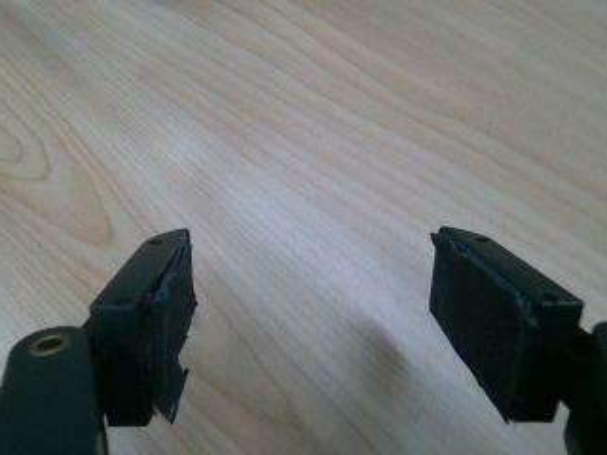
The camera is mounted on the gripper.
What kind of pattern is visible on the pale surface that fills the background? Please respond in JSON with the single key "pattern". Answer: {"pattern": "wood grain"}
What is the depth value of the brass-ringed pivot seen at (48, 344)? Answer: 61 millimeters
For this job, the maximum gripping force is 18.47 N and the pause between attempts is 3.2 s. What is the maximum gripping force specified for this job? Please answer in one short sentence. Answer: The maximum gripping force is 18.47 N.
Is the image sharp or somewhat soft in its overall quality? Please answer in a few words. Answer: Somewhat soft and grainy
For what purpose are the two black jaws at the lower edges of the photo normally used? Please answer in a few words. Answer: Gripping and holding objects
